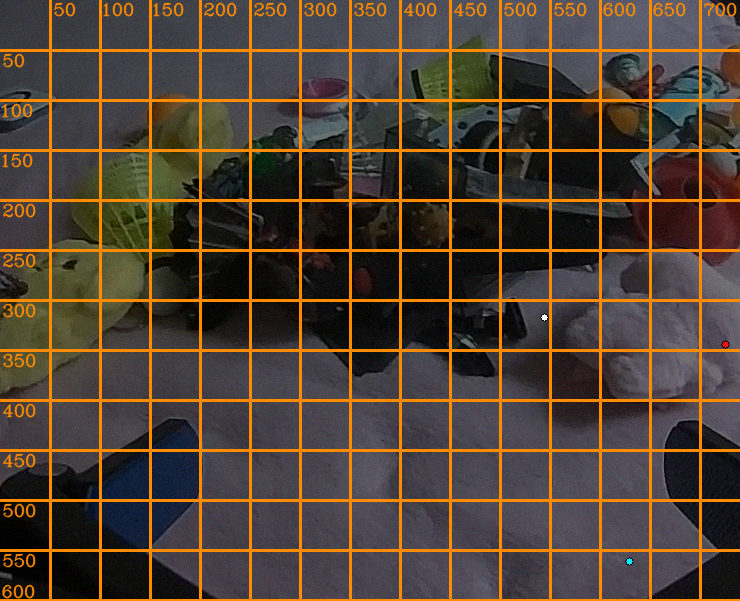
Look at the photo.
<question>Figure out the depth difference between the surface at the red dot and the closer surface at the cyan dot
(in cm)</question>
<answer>4.8cm</answer>
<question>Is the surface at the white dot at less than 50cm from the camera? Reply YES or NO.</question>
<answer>YES</answer>
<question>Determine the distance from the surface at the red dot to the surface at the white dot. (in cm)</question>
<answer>9.2cm</answer>
